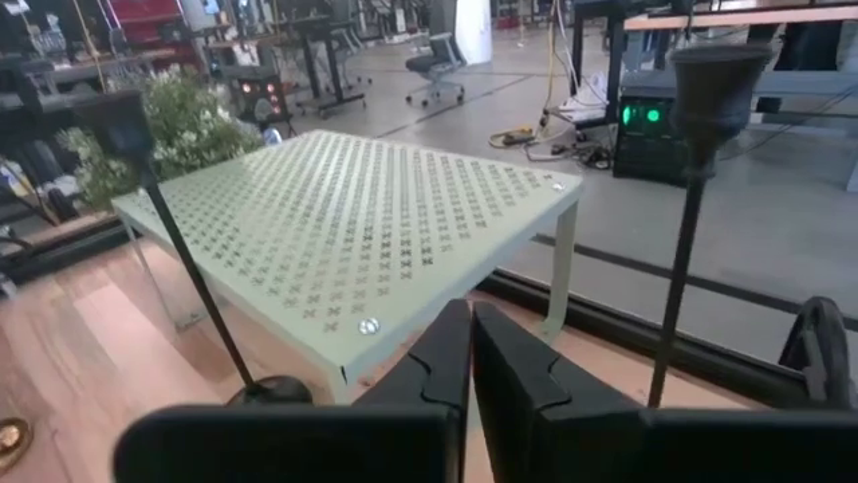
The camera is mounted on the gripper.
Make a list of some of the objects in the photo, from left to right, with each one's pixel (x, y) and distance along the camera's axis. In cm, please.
black candle holder: [118, 122], 19.8 cm
green potted plant: [191, 128], 43.9 cm
black desk: [309, 28], 433.0 cm
black office chair: [445, 58], 425.6 cm
black candle holder: [715, 83], 14.4 cm

